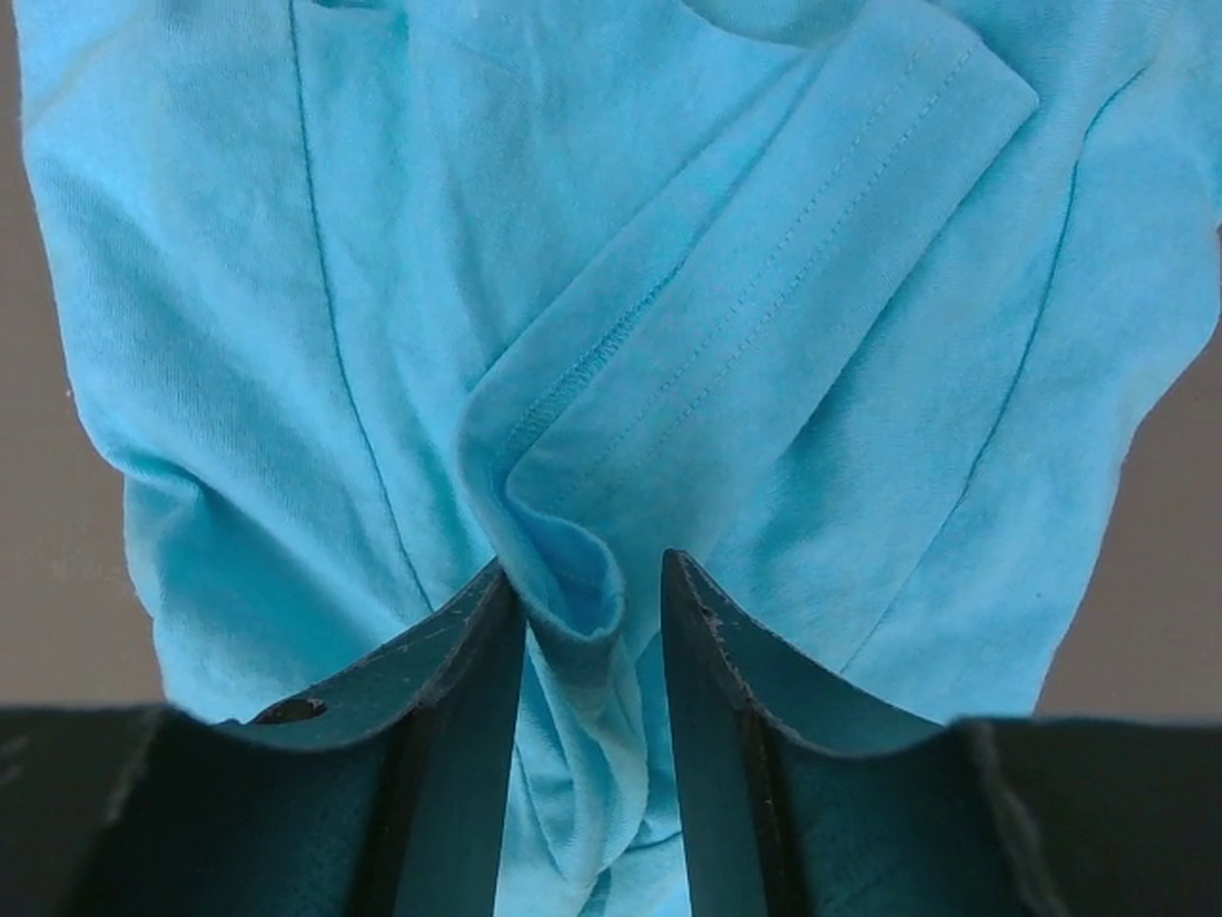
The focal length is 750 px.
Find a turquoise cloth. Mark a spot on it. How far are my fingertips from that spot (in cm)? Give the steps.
Where the fingertips would meet: pixel (592, 566), depth ≈ 14.9 cm
Turquoise cloth: pixel (808, 295), depth ≈ 14.6 cm
Ahead = object depth - fingertip depth = 14.6 - 14.9 = -0.3 cm
Right of the fingertips ≈ 4.2 cm
Down from the fingertips ≈ -5.3 cm
Straight-line distance = √(ahead² + right² + down²) = √((-0.3)² + 4.2² + (-5.3)²) = 6.8 cm
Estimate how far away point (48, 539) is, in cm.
17.9
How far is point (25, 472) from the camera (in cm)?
17.6
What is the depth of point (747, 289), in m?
0.147
